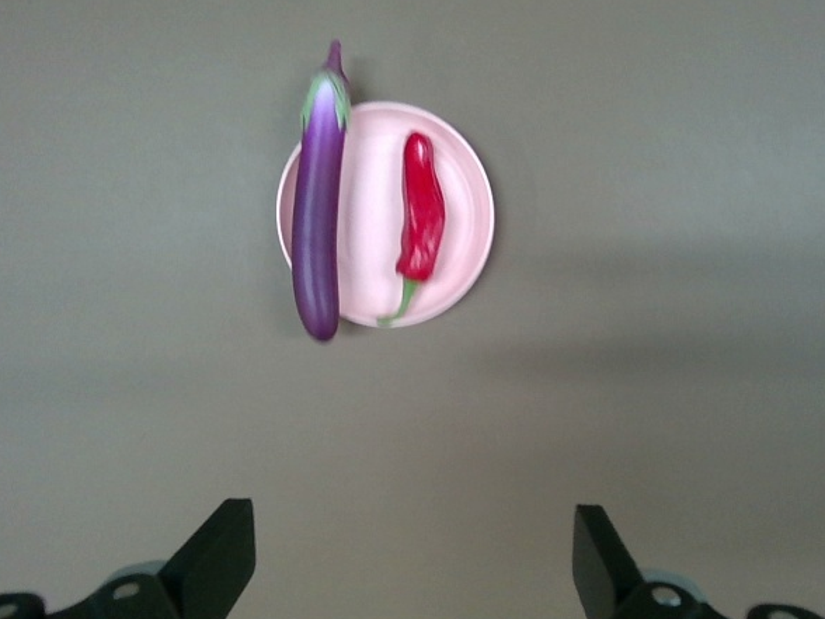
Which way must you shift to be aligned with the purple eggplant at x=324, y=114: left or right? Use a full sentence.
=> To bring the tool in line with the purple eggplant at x=324, y=114, nudge it left.
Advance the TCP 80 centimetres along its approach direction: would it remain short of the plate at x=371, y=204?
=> No.
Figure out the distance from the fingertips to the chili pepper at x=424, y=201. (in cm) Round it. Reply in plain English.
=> Straight-line range from the fingertips to the chili pepper at x=424, y=201: 36 centimetres.
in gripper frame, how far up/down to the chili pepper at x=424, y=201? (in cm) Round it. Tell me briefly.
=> The gripper should go 15 centimetres up.
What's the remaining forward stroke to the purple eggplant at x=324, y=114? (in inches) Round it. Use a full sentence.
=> Looking down the gripper's axis, the fingertips are behind the purple eggplant at x=324, y=114 by 12 inches.
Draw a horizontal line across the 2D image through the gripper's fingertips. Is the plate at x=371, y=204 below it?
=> No.
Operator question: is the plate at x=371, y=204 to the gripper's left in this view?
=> Yes.
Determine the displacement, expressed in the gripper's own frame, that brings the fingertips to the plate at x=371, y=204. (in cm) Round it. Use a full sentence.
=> It's 6 centimetres left, 15 centimetres up and 36 centimetres forward in the gripper's frame.
